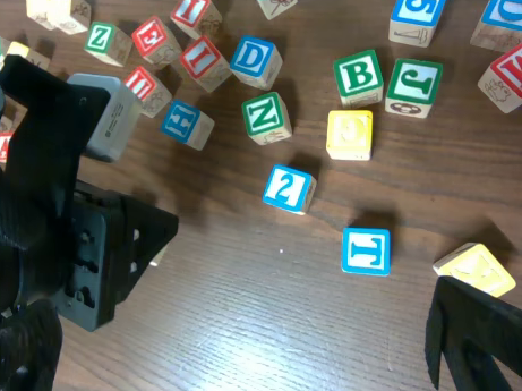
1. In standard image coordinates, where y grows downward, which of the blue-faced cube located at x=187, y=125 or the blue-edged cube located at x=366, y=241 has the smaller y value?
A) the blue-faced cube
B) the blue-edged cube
A
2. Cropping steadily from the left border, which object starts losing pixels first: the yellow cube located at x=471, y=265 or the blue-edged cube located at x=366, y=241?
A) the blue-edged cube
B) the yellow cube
A
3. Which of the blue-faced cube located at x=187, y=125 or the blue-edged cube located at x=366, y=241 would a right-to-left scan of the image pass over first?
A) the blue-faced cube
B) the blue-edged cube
B
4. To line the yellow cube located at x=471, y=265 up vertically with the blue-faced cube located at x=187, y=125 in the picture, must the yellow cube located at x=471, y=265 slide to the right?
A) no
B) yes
A
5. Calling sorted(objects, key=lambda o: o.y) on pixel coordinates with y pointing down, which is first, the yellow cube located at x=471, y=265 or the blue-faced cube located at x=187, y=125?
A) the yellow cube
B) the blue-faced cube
B
